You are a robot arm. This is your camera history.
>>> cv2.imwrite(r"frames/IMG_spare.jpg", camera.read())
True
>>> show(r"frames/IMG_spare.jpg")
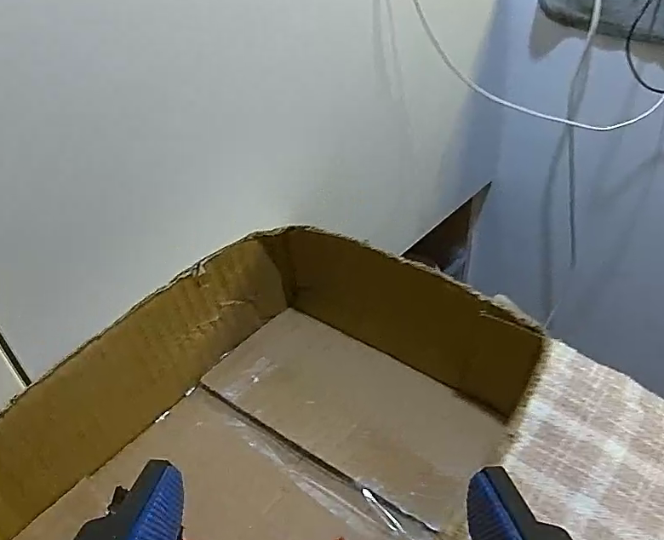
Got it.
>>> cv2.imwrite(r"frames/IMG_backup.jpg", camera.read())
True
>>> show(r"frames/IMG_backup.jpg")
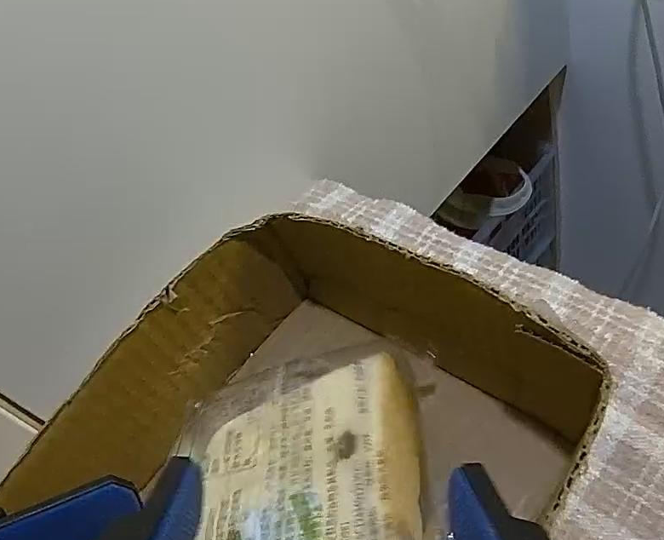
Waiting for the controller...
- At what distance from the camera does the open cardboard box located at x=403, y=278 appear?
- around 7.5 in
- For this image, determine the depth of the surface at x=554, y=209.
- around 28.6 in
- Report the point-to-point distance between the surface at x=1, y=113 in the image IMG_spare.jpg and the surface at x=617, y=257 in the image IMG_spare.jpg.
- around 26.9 in
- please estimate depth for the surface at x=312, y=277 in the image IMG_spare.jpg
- around 11.8 in
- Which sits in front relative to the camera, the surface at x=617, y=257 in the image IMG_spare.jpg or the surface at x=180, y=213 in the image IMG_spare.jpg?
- the surface at x=180, y=213 in the image IMG_spare.jpg
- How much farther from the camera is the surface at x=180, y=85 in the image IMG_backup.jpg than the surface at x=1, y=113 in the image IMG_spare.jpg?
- 1.7 in
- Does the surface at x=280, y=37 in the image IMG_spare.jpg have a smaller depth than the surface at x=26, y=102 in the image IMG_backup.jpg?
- no
